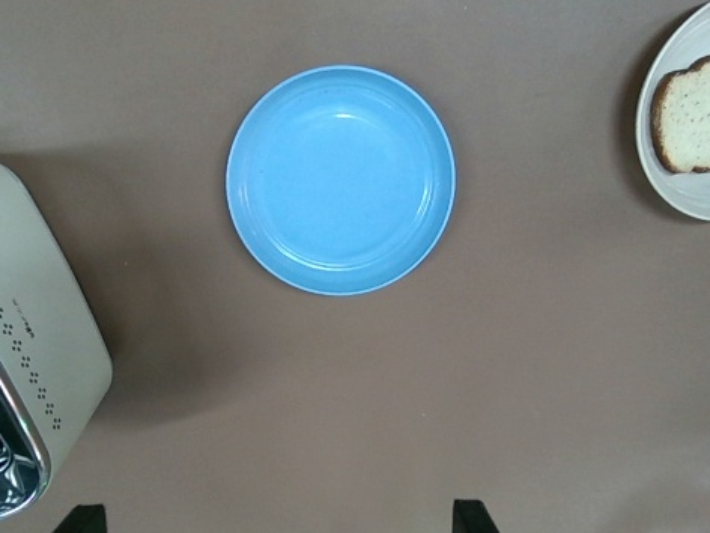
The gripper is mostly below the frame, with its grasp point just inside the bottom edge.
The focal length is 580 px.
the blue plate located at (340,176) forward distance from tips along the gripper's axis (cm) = 36.6
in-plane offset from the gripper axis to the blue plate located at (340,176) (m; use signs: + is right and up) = +0.027, +0.133
